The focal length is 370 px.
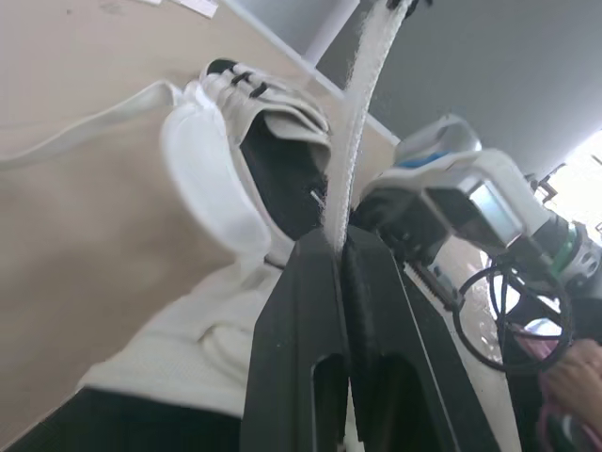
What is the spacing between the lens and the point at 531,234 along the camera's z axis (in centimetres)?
21.5

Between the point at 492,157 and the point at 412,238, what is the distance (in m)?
0.065

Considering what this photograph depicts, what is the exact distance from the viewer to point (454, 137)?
27.9 centimetres

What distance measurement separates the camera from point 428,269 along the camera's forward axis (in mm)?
242

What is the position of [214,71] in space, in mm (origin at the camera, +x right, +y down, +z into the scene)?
(-77, -135, 326)

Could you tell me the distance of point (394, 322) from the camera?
6.1 cm

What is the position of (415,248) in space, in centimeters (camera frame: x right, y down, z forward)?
(7.1, 1.5, 23.2)

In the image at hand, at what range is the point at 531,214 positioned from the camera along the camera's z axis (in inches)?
7.99

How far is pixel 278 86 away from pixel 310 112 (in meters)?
0.036

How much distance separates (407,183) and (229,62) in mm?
212

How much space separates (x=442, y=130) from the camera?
0.913ft

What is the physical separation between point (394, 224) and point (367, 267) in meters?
0.168

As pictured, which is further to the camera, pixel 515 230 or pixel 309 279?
pixel 515 230

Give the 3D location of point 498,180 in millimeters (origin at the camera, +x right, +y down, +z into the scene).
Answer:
(104, -23, 194)

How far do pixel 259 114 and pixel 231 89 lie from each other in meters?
0.032

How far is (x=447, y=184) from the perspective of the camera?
0.657 ft

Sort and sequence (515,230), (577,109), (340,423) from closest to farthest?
1. (340,423)
2. (515,230)
3. (577,109)

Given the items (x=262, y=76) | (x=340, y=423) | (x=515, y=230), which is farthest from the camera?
(x=262, y=76)

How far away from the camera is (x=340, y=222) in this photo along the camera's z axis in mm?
79

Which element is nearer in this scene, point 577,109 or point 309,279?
point 309,279

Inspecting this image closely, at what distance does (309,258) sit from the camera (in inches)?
2.79

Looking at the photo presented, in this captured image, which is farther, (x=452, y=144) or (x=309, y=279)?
(x=452, y=144)
